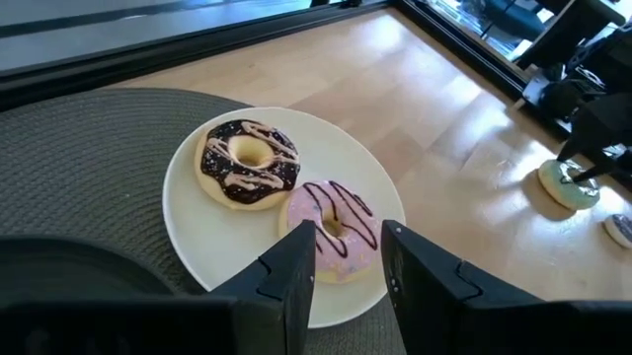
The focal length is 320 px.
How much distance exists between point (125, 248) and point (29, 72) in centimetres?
16.1

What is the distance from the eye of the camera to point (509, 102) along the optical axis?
0.58 m

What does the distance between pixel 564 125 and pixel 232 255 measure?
24.24 inches

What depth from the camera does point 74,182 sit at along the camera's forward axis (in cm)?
21.6

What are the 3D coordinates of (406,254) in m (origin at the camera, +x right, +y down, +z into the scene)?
(0.022, 0.019, 0.081)

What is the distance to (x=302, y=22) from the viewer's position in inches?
17.69

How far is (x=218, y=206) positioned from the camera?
0.768 ft

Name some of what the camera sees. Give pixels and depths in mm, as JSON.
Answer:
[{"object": "pink donut", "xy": [336, 232], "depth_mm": 244}, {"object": "plate", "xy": [189, 237], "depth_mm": 209}, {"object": "chocolate donut", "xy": [248, 163], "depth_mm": 250}]

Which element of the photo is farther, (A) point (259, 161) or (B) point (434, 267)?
(A) point (259, 161)

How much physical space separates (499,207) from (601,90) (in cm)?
30.9

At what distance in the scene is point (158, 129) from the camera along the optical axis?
0.874 feet

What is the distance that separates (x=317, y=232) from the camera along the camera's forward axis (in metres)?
0.23

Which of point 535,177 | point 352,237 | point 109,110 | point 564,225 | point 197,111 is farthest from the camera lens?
point 535,177

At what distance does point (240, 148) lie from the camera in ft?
0.82

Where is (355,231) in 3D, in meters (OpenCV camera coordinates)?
(0.027, 0.038, 0.240)

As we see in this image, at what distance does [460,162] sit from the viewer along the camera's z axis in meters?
0.41

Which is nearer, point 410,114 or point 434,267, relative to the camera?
point 434,267

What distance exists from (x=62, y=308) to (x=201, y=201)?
0.664 ft
